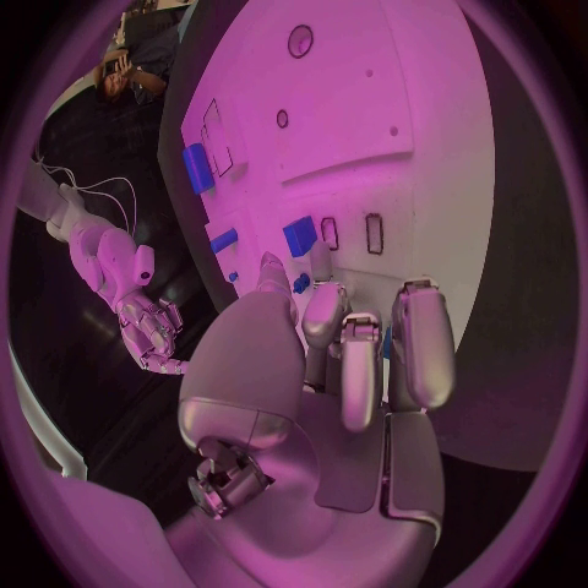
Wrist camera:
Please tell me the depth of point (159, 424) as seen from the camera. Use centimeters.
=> around 68.0 cm
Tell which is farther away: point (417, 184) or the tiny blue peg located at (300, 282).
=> the tiny blue peg located at (300, 282)
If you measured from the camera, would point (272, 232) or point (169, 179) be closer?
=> point (272, 232)
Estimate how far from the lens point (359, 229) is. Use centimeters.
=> around 11.1 cm
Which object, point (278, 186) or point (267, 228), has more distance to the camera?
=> point (267, 228)
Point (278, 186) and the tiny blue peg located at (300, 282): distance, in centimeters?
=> around 8.2 cm
